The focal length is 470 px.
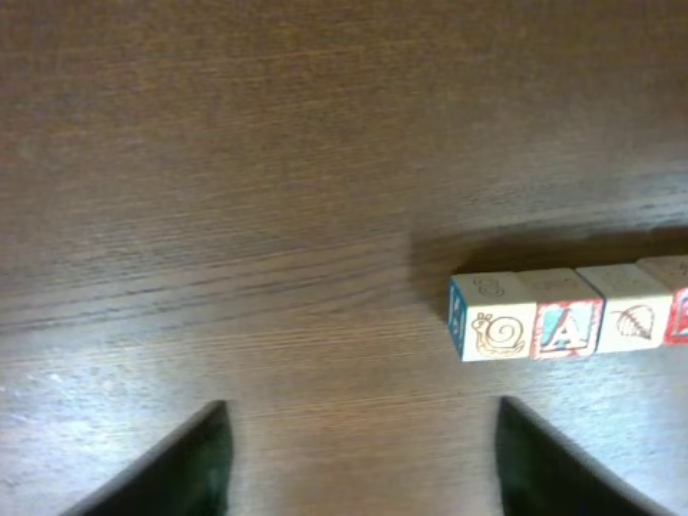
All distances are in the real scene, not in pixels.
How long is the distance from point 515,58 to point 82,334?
0.232m

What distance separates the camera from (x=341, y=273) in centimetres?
22.0

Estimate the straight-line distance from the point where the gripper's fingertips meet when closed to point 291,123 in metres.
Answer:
0.133

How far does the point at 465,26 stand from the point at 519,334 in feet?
0.422

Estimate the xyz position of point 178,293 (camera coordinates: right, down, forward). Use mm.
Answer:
(-77, 17, 222)

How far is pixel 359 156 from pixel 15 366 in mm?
200

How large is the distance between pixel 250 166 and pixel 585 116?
0.143 m

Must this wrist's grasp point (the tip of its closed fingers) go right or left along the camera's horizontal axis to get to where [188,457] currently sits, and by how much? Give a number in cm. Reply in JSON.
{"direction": "left", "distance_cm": 2.8}

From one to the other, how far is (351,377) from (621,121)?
17.5 centimetres

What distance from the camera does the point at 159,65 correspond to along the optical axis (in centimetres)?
18.2

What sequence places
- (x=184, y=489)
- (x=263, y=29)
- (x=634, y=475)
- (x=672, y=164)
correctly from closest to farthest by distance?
1. (x=184, y=489)
2. (x=263, y=29)
3. (x=672, y=164)
4. (x=634, y=475)

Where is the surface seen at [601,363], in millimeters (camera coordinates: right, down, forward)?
(140, 58, 246)

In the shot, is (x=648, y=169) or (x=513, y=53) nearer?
(x=513, y=53)

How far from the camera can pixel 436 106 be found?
0.189 meters

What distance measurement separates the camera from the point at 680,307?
19.6cm

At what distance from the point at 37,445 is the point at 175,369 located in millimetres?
95

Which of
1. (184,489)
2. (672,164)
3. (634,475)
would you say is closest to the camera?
(184,489)

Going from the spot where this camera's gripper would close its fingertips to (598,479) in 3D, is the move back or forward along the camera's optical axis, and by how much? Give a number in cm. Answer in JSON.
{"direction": "back", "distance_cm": 3.2}

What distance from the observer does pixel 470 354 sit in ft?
0.670

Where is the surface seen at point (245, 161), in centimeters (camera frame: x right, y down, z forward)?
(-4.1, -4.1, 19.7)

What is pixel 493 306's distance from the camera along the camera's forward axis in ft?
0.635

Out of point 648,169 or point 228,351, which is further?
point 228,351

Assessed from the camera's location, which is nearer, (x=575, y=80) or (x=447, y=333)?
(x=575, y=80)

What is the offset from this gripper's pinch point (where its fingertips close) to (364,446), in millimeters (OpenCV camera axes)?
(8, 74, 171)

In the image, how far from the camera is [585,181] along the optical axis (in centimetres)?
20.3

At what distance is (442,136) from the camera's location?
0.194 meters

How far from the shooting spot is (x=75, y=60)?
0.592 ft
